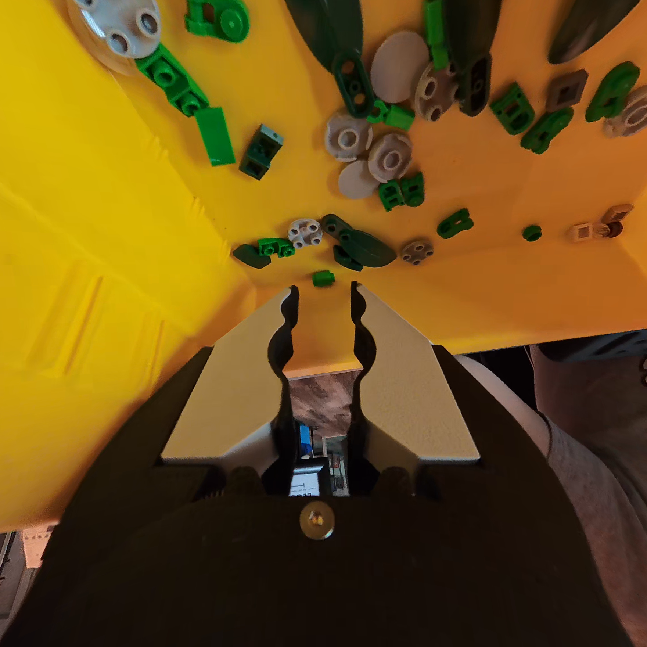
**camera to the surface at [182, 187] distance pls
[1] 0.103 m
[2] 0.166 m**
1

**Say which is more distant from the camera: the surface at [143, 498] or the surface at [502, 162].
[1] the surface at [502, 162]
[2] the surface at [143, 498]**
1

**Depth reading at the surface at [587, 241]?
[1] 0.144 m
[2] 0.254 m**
1

